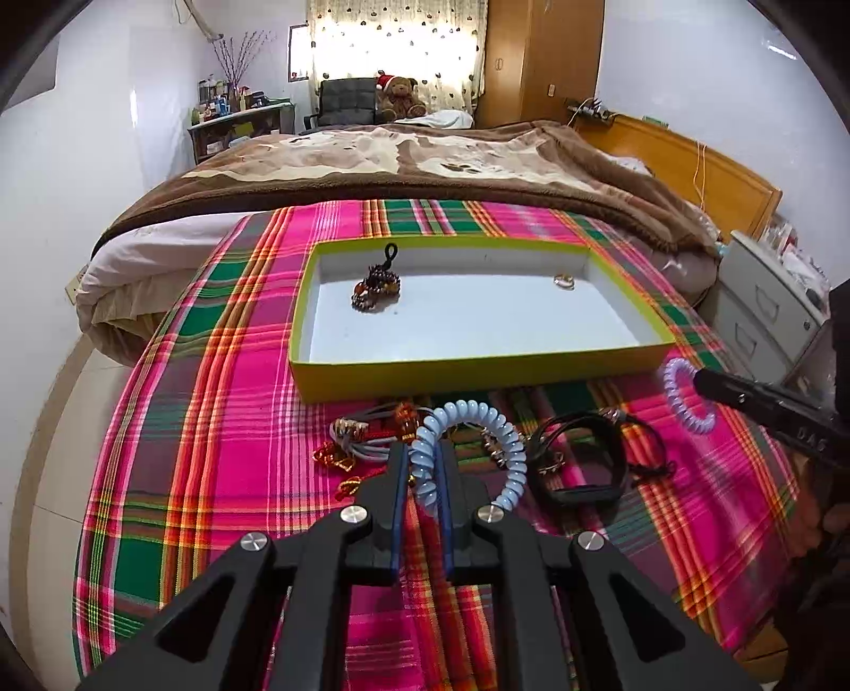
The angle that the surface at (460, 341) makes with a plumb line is 90°.
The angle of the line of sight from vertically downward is 46°.
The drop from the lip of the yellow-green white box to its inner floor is 31 millimeters.
